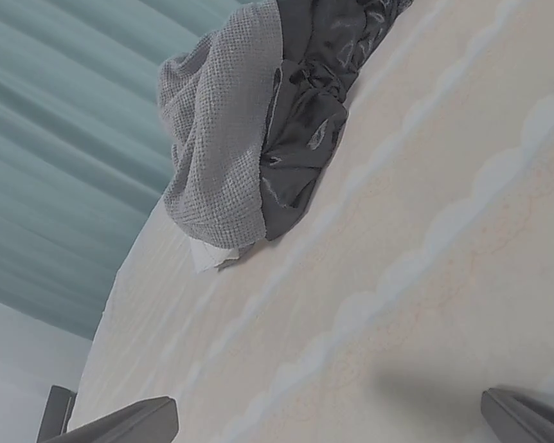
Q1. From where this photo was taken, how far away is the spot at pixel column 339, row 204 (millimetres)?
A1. It's about 196 mm away.

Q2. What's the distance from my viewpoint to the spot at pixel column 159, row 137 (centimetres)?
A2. The depth is 153.1 cm.

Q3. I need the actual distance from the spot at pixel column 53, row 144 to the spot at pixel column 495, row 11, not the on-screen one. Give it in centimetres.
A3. approx 186.6 cm

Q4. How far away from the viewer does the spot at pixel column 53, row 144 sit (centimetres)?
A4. Roughly 151.0 cm from the viewpoint.

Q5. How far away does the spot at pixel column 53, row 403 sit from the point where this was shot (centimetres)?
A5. Maybe 200.1 cm.

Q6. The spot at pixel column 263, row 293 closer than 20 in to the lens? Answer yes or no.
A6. Yes.

